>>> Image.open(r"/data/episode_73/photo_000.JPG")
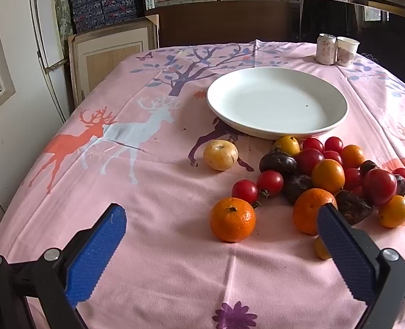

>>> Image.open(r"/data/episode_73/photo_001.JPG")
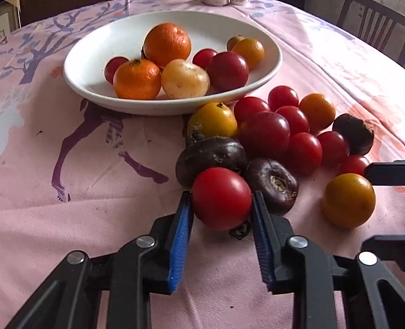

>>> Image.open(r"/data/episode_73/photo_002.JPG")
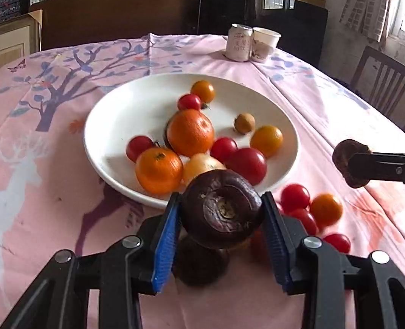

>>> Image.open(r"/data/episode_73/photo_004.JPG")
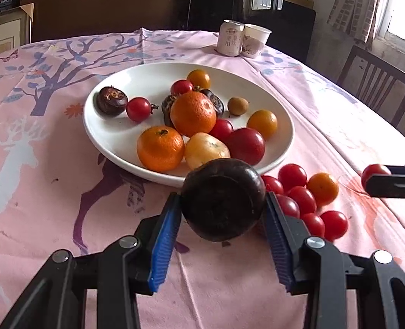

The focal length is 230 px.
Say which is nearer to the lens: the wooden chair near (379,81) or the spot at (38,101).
The closer one is the spot at (38,101).
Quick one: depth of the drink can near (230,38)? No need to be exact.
21 inches or so.
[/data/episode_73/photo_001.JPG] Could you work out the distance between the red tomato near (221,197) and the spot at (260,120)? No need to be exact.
About 3 inches.
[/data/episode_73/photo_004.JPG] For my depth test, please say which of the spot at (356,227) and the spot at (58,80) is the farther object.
I'd go with the spot at (58,80).
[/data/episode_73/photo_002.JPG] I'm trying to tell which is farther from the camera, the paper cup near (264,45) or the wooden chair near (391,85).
That's the wooden chair.
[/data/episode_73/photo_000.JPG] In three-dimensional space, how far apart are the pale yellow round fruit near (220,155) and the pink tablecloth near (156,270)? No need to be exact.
Close to 6 inches.
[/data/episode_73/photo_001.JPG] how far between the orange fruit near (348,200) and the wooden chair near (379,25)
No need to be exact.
That's roughly 39 inches.
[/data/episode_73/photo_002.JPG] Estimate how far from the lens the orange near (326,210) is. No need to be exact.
8 inches or so.
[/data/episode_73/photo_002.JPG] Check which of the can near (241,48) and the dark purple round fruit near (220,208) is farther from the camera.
The can, it's more distant.
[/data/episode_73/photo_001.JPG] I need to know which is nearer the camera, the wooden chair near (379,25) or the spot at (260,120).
It's the spot at (260,120).
